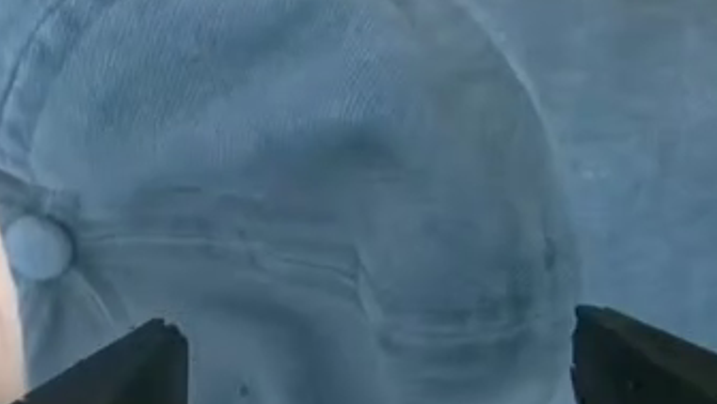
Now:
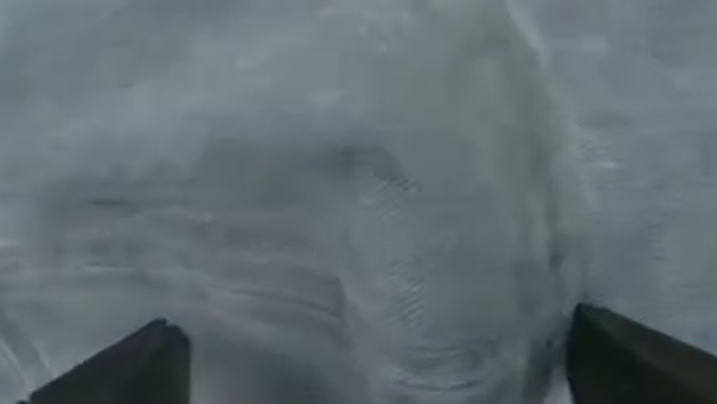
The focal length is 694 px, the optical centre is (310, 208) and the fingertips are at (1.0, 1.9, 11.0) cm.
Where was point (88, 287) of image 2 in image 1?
[167, 255]
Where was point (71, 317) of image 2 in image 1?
[152, 278]
